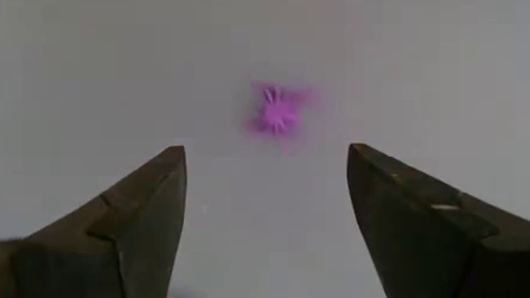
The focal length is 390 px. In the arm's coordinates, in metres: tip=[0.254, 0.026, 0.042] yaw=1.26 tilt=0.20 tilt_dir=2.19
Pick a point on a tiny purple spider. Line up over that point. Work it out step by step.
Tiny purple spider: at (276, 120)
Where the gripper would land: (239, 127)
Gap right in the image ≈ 0.015 m
Gap up in the image ≈ 0.002 m
Image right, in the arm's axes = (cos(yaw), sin(yaw)) = (cos(1.26), sin(1.26)) = (0.306, 0.952)
Image up, in the arm's axes = (-sin(yaw), cos(yaw)) = (-0.952, 0.306)
Move = gap right × image right + gap up × image up = 0.015 × (0.306, 0.952) + 0.002 × (-0.952, 0.306) = (0.003, 0.015) m
Target = tip + move = (0.254, 0.026) + (0.003, 0.015) = (0.257, 0.041) m
Length of the move = √(0.003² + 0.015²) = 0.015 m
Lined up to begin with (within 0.02 m)? 0.015 < 0.02, so yes
